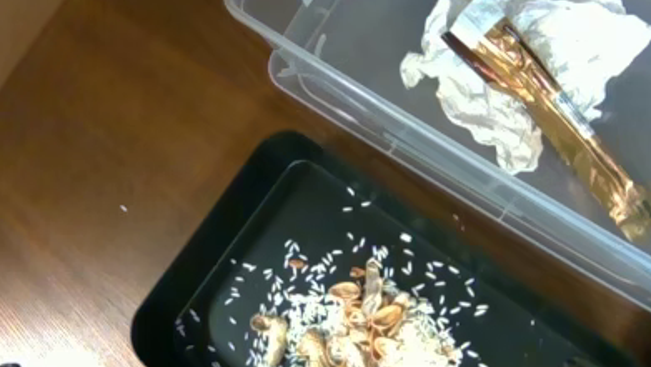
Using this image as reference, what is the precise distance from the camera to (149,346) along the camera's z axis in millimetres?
371

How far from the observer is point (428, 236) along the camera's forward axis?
1.193ft

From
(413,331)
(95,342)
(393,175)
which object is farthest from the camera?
(95,342)

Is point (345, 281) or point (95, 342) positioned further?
point (95, 342)

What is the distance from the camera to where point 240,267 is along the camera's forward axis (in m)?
0.392

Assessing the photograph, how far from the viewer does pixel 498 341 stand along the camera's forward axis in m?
0.337

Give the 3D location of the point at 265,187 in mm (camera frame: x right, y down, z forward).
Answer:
(-44, 3, 397)

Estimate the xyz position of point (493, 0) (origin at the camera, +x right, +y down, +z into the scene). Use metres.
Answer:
(0.103, -0.112, 0.341)

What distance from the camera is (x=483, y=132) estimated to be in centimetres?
35.5

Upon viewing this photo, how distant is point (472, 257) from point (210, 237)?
179 mm

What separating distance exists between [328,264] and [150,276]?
0.475 ft

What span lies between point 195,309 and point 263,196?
0.321 feet

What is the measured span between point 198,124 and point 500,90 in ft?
0.758

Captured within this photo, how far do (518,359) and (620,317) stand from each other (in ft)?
0.209

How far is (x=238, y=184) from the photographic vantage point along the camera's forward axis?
1.241 feet

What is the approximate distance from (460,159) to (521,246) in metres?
0.110

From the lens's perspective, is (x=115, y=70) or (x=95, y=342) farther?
(x=115, y=70)

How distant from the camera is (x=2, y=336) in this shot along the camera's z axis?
0.438 meters

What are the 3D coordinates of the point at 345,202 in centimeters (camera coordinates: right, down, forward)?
(1.4, 1.4, 38.5)

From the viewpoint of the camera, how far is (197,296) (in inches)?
15.57

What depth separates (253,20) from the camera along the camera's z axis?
0.321 meters

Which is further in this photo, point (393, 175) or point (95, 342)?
point (95, 342)

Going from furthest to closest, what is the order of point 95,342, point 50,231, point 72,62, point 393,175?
point 72,62, point 50,231, point 95,342, point 393,175
